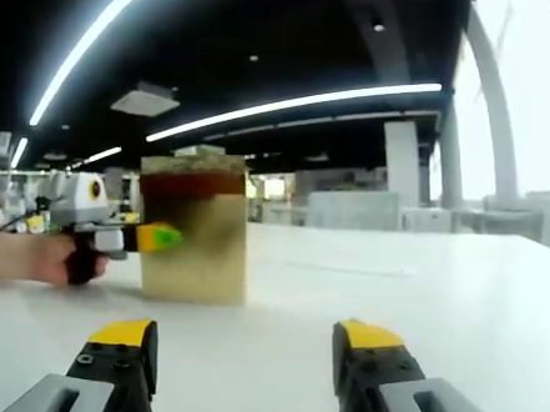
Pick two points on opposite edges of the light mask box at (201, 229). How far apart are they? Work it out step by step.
Actual size ≈ 12.2 cm
Edge pixels: (137, 229), (246, 229)
Size in pixels = 246 - 137 = 109 px
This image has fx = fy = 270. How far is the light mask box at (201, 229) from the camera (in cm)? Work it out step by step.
Depth = focal length · actual size / size in pixels = 270 · 12.2 / 109 = 30.2 cm
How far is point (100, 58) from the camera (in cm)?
276.1
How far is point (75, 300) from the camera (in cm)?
26.8
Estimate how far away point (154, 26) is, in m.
2.331
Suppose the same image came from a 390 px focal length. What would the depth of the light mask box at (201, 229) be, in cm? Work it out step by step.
Depth = focal length · actual size / size in pixels = 390 · 12.2 / 109 = 43.7 cm
